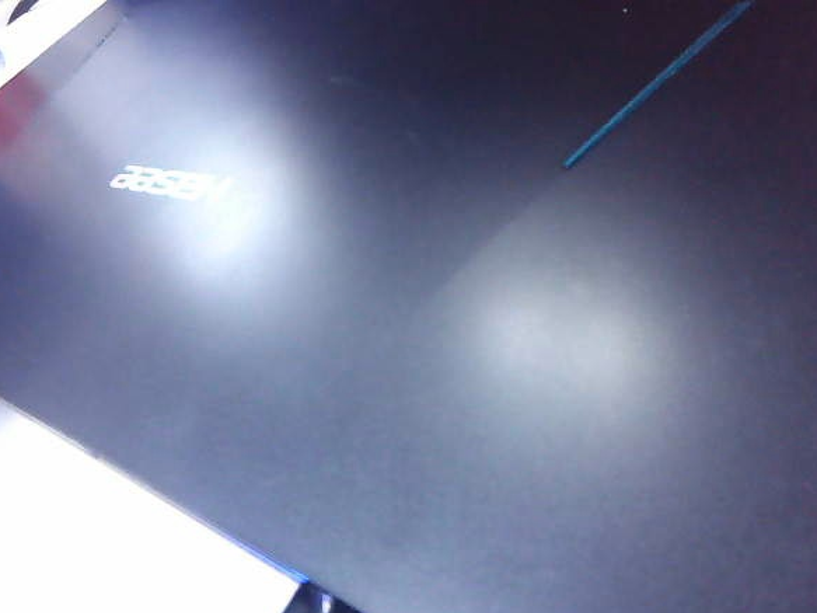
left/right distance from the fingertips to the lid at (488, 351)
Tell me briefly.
2.7 cm right.
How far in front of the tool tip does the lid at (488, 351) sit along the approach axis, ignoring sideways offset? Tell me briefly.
3.1 cm in the pointing direction.
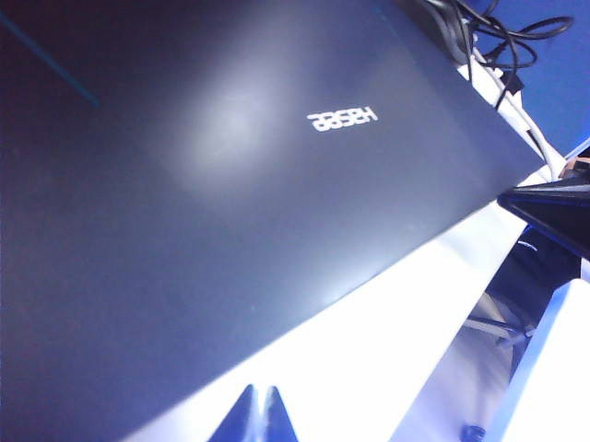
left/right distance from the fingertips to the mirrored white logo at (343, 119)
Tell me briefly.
2.8 cm right.
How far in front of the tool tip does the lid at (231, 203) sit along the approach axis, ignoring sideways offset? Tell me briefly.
5.9 cm in the pointing direction.
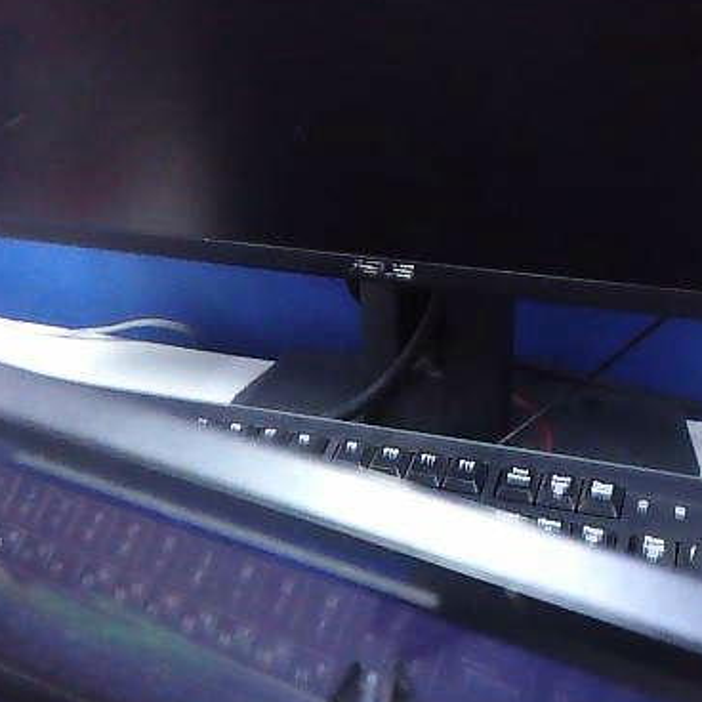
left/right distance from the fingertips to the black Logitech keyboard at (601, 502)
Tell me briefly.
6.9 cm right.
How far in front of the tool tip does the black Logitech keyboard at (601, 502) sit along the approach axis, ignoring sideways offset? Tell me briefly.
23.2 cm in the pointing direction.
